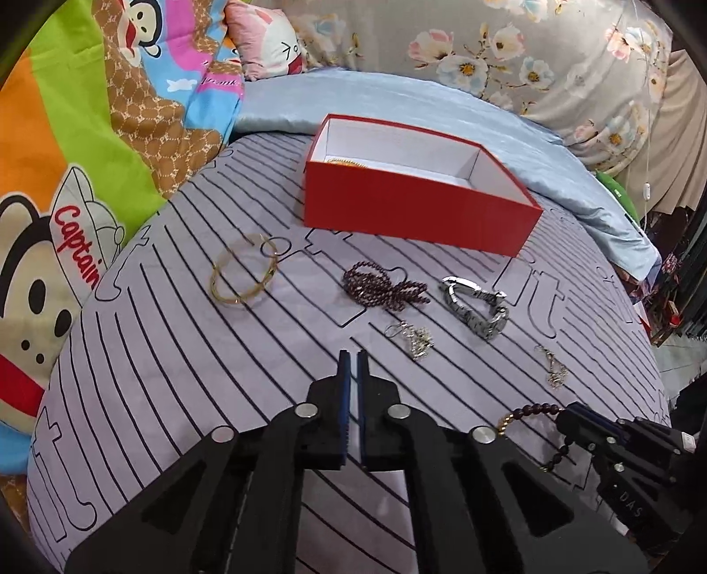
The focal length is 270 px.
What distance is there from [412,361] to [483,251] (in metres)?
0.15

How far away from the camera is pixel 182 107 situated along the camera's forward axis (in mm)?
297

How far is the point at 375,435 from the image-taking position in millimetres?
65

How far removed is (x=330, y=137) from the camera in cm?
33.5

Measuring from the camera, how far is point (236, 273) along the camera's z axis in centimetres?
19.3

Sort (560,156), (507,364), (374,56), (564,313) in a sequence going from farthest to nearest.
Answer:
(374,56), (560,156), (564,313), (507,364)

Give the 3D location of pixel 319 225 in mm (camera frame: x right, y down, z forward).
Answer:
(-30, -55, 237)

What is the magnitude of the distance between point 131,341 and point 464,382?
23.2 cm

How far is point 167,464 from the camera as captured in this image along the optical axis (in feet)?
0.33

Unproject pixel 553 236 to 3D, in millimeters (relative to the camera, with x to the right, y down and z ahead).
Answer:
(290, -74, 312)

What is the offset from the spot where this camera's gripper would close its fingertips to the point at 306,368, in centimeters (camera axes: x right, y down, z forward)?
(-2.8, 1.4, 2.6)

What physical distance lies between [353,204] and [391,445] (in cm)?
19.2

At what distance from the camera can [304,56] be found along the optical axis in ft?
2.66

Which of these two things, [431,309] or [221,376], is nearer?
[221,376]

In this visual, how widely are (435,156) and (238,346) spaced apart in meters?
0.35

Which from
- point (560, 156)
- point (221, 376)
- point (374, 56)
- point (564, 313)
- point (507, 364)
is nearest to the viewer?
point (221, 376)

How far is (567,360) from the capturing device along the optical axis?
18.1cm

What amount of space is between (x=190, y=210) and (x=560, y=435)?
1.270 ft

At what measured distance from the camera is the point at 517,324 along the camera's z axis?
0.658 ft

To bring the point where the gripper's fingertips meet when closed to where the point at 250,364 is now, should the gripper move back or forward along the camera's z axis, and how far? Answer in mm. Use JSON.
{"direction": "forward", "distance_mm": 21}

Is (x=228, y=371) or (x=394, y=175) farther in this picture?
(x=394, y=175)

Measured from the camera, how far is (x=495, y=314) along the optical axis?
0.20 metres

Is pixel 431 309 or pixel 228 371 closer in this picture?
pixel 228 371

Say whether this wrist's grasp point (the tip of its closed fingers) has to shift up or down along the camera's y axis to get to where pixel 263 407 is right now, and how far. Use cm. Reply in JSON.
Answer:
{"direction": "down", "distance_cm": 3.3}

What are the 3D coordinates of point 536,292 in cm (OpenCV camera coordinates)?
(18.3, 0.5, 22.9)

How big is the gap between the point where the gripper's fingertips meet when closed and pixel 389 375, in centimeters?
4.3

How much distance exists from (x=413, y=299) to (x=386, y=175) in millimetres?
97
